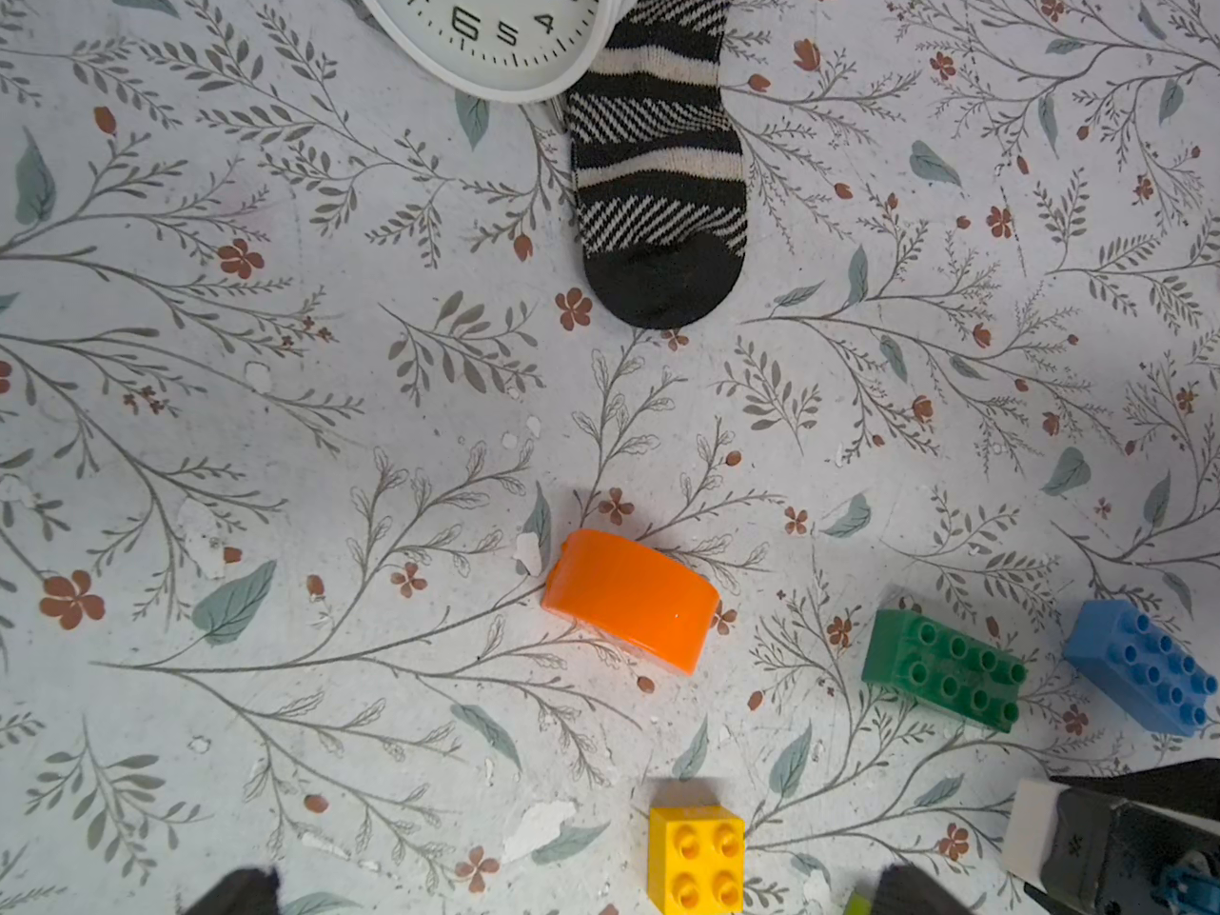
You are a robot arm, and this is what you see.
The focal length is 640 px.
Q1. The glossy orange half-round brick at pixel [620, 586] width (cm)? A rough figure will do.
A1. 3 cm

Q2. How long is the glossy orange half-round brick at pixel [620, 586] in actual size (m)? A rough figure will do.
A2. 0.06 m

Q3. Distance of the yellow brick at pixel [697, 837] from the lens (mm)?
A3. 236 mm

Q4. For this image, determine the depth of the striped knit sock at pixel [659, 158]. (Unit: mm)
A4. 269 mm

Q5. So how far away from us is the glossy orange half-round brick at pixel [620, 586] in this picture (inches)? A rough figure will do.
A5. 9 in

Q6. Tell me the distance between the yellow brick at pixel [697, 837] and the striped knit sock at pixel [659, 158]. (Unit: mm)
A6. 256 mm

